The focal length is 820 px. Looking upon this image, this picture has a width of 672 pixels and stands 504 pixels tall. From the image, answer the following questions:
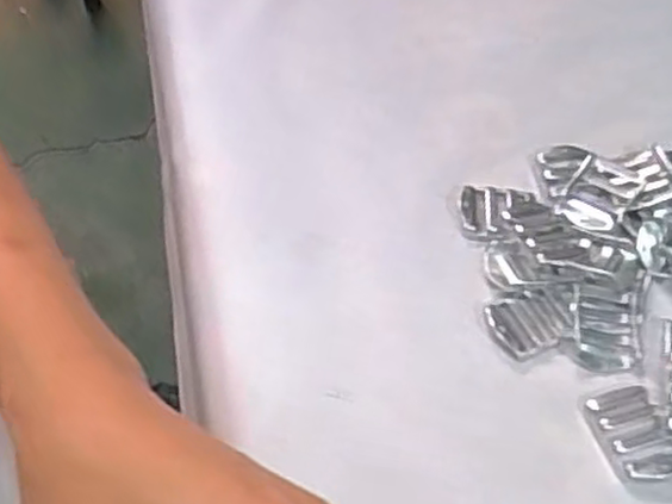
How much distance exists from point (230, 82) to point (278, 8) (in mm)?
73

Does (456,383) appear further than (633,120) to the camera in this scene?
No

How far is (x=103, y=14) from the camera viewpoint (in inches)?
63.65

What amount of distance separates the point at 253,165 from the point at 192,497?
271mm

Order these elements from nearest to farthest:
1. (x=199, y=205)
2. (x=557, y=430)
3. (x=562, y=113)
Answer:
(x=557, y=430) → (x=199, y=205) → (x=562, y=113)

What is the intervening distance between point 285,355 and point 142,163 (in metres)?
1.07

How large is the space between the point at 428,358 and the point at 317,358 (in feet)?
0.17

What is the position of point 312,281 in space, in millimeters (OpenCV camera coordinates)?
(-13, 14, 405)

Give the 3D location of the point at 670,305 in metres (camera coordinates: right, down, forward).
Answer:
(0.154, 0.025, 0.414)

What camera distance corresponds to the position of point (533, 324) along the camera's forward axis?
40.1 centimetres

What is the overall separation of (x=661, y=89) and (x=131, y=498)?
15.43 inches

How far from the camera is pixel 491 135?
1.503 ft

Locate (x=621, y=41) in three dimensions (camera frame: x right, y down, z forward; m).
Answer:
(0.157, -0.119, 0.490)

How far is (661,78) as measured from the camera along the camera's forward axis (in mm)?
480

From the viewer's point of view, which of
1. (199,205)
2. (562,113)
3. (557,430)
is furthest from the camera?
(562,113)

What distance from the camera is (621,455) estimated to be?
370 mm

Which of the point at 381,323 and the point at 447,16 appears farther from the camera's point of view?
the point at 447,16

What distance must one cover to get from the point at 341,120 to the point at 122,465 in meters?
0.31

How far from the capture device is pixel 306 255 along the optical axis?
410 mm

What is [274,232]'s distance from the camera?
41.3cm

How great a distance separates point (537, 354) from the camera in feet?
1.30

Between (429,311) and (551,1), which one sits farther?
(551,1)

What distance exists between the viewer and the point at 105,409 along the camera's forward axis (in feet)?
0.66
